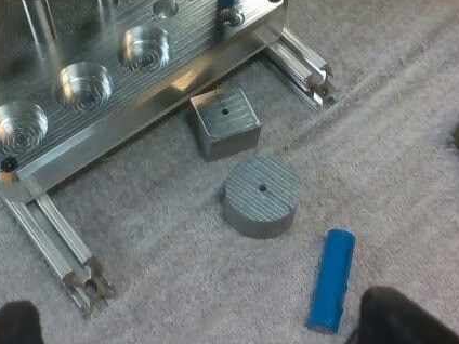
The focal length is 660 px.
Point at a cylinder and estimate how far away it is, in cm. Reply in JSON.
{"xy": [337, 260], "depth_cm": 41.9}
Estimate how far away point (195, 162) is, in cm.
47.4
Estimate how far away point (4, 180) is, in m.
0.408
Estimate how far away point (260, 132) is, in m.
0.463
